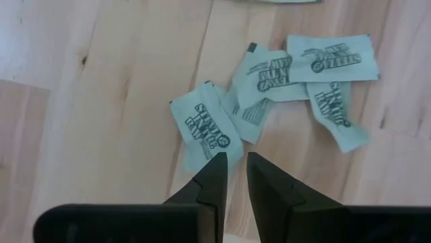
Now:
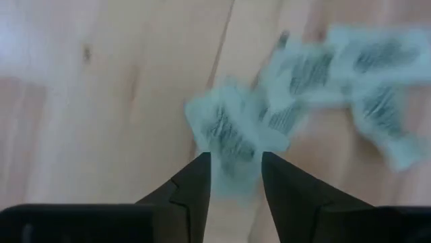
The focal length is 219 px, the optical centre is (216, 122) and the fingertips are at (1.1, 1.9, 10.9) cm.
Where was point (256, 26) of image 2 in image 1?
[229, 35]
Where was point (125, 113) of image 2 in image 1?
[119, 112]
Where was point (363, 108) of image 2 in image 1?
[319, 102]
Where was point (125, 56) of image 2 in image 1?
[117, 60]
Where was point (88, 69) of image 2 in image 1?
[85, 73]
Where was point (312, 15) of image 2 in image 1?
[276, 26]
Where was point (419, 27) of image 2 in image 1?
[363, 34]
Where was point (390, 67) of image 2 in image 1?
[339, 68]
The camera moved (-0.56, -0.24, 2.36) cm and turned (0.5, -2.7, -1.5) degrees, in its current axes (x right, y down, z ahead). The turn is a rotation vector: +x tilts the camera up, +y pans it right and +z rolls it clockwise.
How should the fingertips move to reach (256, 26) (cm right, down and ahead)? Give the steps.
In image 1: (229, 35)
Lens distortion: small
Corrected for the turn = (229, 35) rotated by (-0.5, 2.7, 1.5) degrees = (242, 37)
Shift in x = 242 - 256 = -14 px
Pixels from centre = 242 - 216 = 26 px
Depth = (focal length × move right - pixels from centre × move ahead) / shift = (219 × (-0.56) - 26 × 2.36) / (-14) = (-122.64 - 61.36) / (-14) = -184 / (-14) = 13.1 cm
Right of the camera = (x - centre x) × depth / focal length = (256 - 216) × 13.1 / 219 = 2.4 cm
Down from the camera = (y - centre y) × depth / focal length = (26 - 122) × 13.1 / 219 = -5.7 cm
From the fingertips = (right, down, depth) - fingertips = (2.4, -5.7, 13.1) - (1.1, 1.9, 10.9) = (1.3, -7.6, 2.2) cm
Between the fingers? no
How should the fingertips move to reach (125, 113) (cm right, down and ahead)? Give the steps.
In image 1: (119, 112)
Lens distortion: small
Corrected for the turn = (119, 112) rotated by (-0.5, 2.7, 1.5) degrees = (131, 112)
Shift in x = 131 - 125 = 6 px, too small to triangulate
Estimated depth ≈ 13.1 cm
Right of the camera = (x - centre x) × depth / focal length = (125 - 216) × 13.1 / 219 = -5.4 cm
Down from the camera = (y - centre y) × depth / focal length = (113 - 122) × 13.1 / 219 = -0.5 cm
From the fingertips = (right, down, depth) - fingertips = (-5.4, -0.5, 13.1) - (1.1, 1.9, 10.9) = (-6.5, -2.4, 2.2) cm
Between the fingers? no
